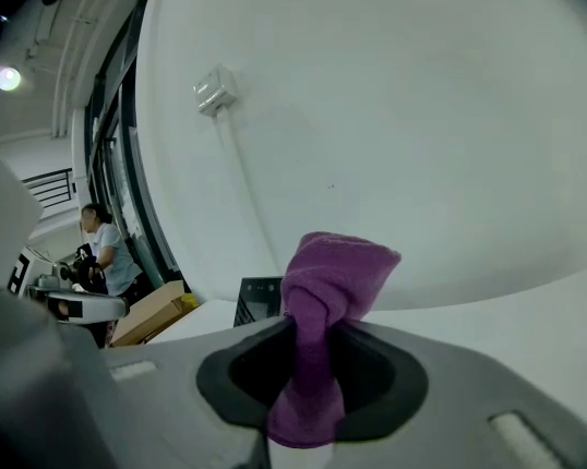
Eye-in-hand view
Operator: Is the spot at pixel 298,284 farther from the camera than the spot at pixel 189,259, or is it the other way around? Answer in a sentence.
Robot: Between the spot at pixel 298,284 and the spot at pixel 189,259, the more distant from the lens is the spot at pixel 189,259.
Operator: Is the spot at pixel 168,136 farther from the camera than the cloth located at 319,323, or is it the other way around? Answer in a sentence.
Robot: Between the spot at pixel 168,136 and the cloth located at 319,323, the more distant from the lens is the spot at pixel 168,136.
Operator: Is the spot at pixel 441,129 farther from the camera than the spot at pixel 387,344, or is it the other way around? Answer in a sentence.
Robot: Between the spot at pixel 441,129 and the spot at pixel 387,344, the more distant from the lens is the spot at pixel 441,129.
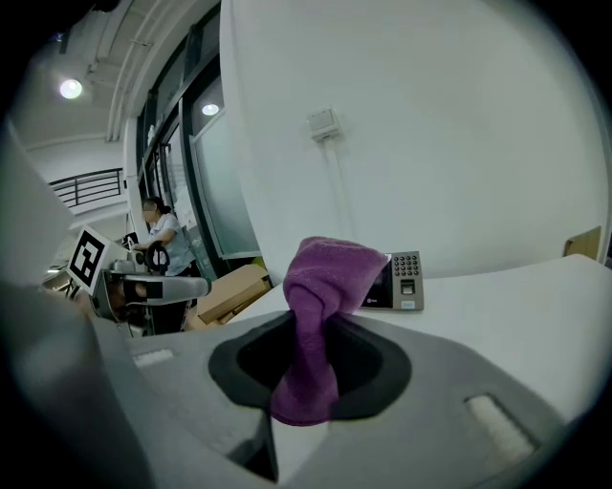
Operator: Is the spot at pixel 230,290 farther from the camera than the spot at pixel 240,204, or is it the other way around? Answer in a sentence.
Robot: Between the spot at pixel 230,290 and the spot at pixel 240,204, the more distant from the lens is the spot at pixel 240,204.
Operator: Is the spot at pixel 362,330 farther from the camera than the purple cloth located at 329,271, or is it the other way around? Answer in a sentence.
Robot: Between the spot at pixel 362,330 and the purple cloth located at 329,271, the more distant from the lens is the purple cloth located at 329,271.
Operator: Is the spot at pixel 333,312 farther from the camera than the spot at pixel 271,263, or is it the other way around? Answer in a sentence.
Robot: Between the spot at pixel 333,312 and the spot at pixel 271,263, the more distant from the lens is the spot at pixel 271,263.
